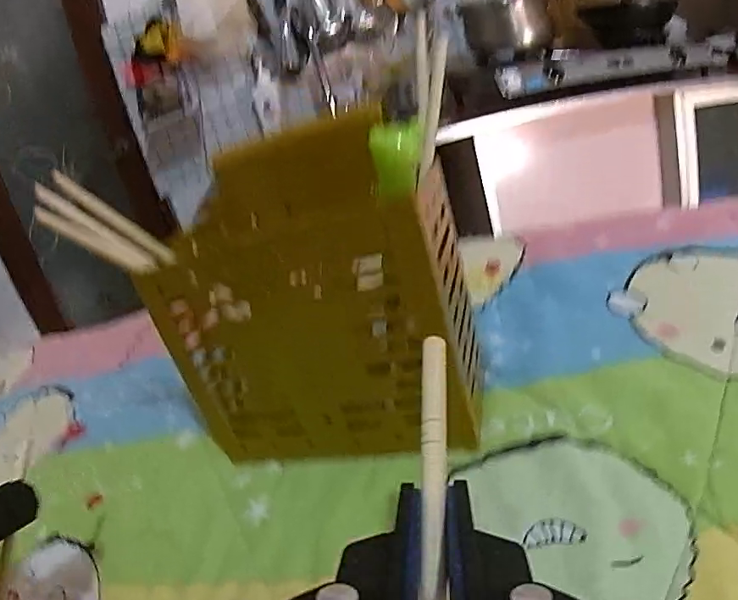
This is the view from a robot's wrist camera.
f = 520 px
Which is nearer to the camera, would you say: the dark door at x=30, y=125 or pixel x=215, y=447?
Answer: pixel x=215, y=447
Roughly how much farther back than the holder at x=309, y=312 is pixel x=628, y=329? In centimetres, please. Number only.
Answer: 4.8
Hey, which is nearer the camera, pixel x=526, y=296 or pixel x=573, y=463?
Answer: pixel x=573, y=463
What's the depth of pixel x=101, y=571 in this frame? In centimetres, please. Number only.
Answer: 24.2
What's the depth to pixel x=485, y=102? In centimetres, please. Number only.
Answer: 120.4
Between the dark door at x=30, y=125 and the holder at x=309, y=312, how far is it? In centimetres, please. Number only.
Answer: 167.6
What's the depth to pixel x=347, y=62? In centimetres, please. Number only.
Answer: 144.7
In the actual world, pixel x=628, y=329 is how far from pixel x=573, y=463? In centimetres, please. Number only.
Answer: 10.8
